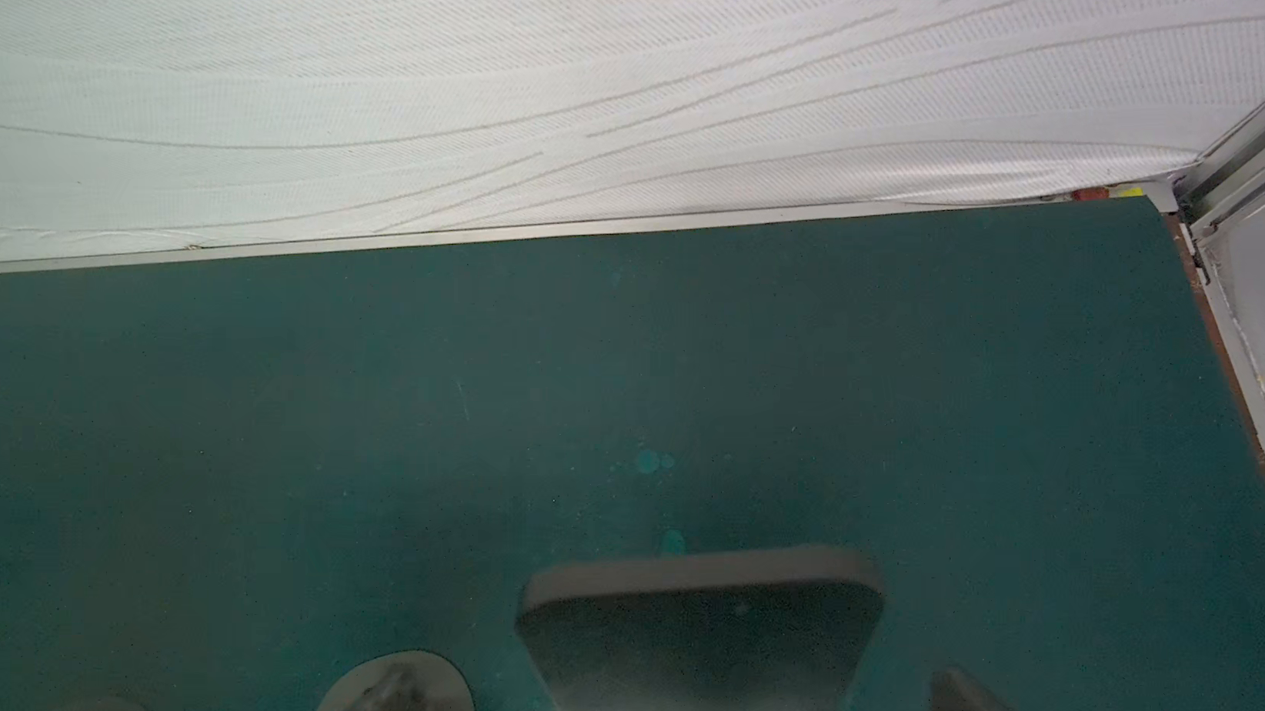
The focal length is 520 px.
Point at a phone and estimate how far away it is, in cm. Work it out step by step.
Position in the image: (698, 659)
Edge pixels: (549, 693), (858, 670)
Apparent size = sqrt((858 - 549)**2 + (693 - 670)**2) = 310 px
True size ~ 6.8 cm
Depth = focal length * true size / apparent size = 520 * 6.8 / 310 = 11.4 cm
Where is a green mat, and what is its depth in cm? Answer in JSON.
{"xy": [232, 436], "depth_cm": 29.7}
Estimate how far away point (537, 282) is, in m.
0.315
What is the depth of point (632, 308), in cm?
30.6
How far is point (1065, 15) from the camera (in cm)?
23.4
